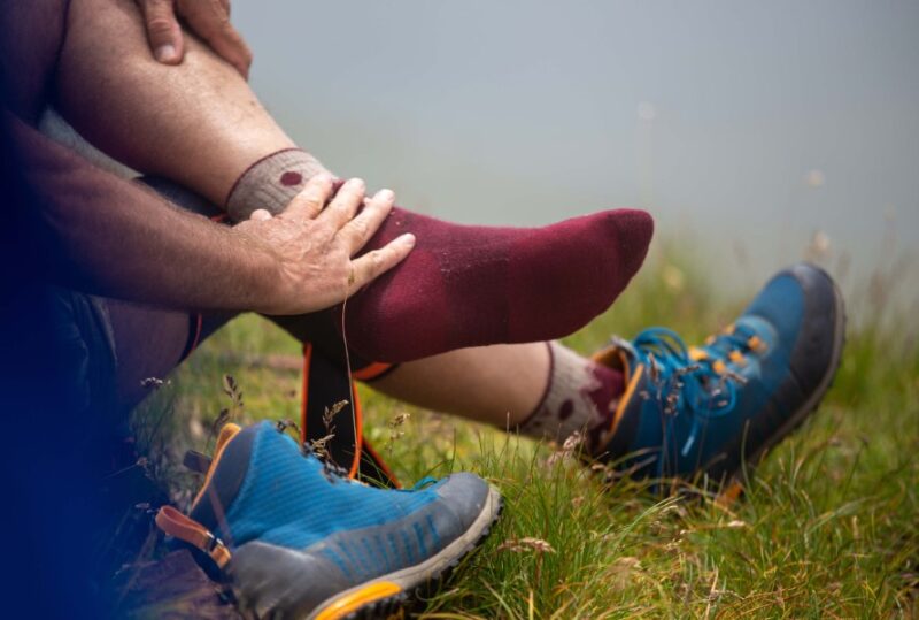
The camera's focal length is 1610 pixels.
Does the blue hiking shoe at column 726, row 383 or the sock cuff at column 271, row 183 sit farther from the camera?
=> the blue hiking shoe
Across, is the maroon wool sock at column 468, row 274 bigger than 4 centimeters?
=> yes
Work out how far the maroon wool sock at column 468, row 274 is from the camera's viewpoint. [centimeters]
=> 113 centimeters
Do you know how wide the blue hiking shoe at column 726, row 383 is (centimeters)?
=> 13 centimeters
